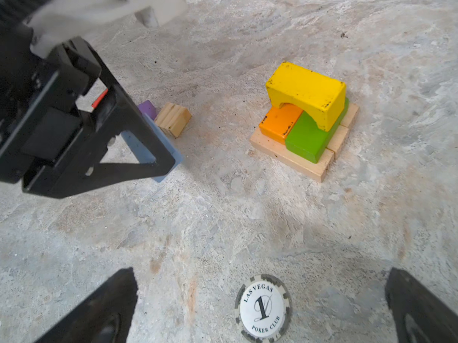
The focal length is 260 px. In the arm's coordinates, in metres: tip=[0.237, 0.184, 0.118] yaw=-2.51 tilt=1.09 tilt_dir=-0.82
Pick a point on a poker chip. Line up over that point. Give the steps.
Poker chip: at (263, 297)
Where the gripper would land: (289, 306)
Error right in the image: about -0.019 m
Error up in the image: about 0.006 m
Image right, in the arm's axes = (cos(yaw), sin(yaw)) = (cos(-2.51), sin(-2.51)) = (-0.807, -0.590)
Image up, in the arm's axes = (-sin(yaw), cos(yaw)) = (0.590, -0.807)
Move = error right * image right + error up * image up = -0.019 * (-0.807, -0.590) + 0.006 * (0.590, -0.807) = (0.019, 0.006) m
New position = tip + move = (0.237, 0.184) + (0.019, 0.006) = (0.256, 0.190) m
Distance to move = sqrt(0.019^2 + 0.006^2) = 0.01992 m
Already lined up (within 0.02 m)? 0.01992 < 0.02, so yes
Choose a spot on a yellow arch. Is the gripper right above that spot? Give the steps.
Yellow arch: at (299, 87)
Where the gripper would land: (289, 306)
Error right in the image: about 0.025 m
Error up in the image: about 0.134 m
Image right, in the arm's axes = (cos(yaw), sin(yaw)) = (cos(-2.51), sin(-2.51)) = (-0.807, -0.590)
Image up, in the arm's axes = (-sin(yaw), cos(yaw)) = (0.590, -0.807)
Move = error right * image right + error up * image up = 0.025 * (-0.807, -0.590) + 0.134 * (0.590, -0.807) = (0.059, -0.123) m
New position = tip + move = (0.237, 0.184) + (0.059, -0.123) = (0.296, 0.061) m
Distance to move = sqrt(0.059^2 + (-0.123)^2) = 0.136 m
Lined up (within 0.02 m)? 0.136 >= 0.02, so no
